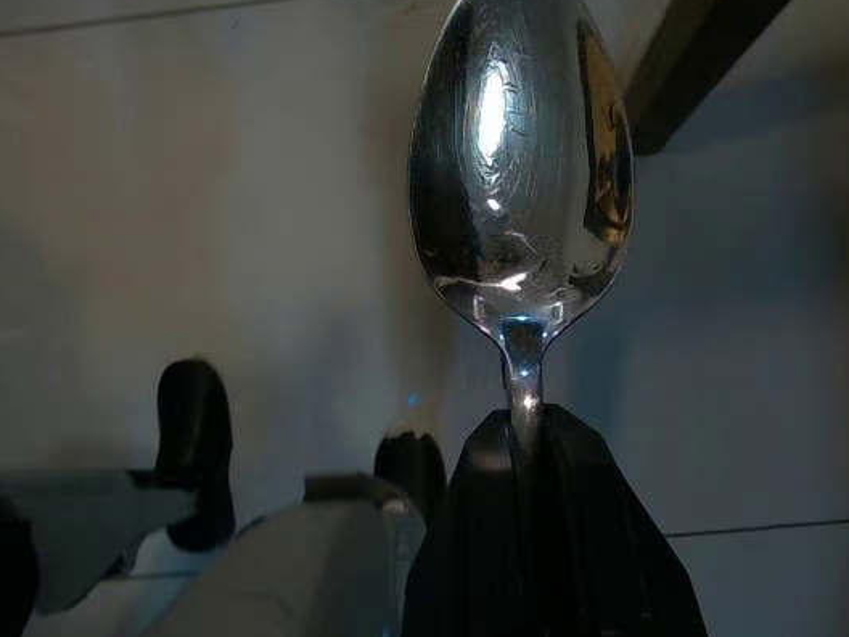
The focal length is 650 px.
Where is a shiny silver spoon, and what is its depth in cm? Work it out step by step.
Location: (521, 203)
Edge pixels: (412, 217), (631, 217)
Apparent size = 631 - 412 = 219 px
Real size ≈ 4.0 cm
Depth = focal length · real size / apparent size = 650 · 4.0 / 219 = 11.9 cm
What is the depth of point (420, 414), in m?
0.670
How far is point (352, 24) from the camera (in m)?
0.666
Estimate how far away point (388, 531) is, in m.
0.307
